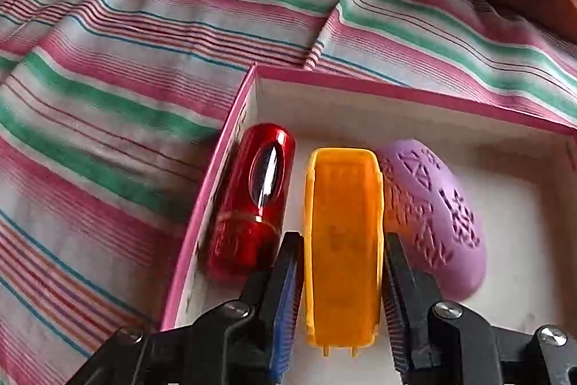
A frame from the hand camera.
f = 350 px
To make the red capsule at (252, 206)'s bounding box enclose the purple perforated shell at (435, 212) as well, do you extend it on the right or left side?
right

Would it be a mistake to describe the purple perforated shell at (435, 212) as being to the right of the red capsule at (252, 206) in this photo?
no

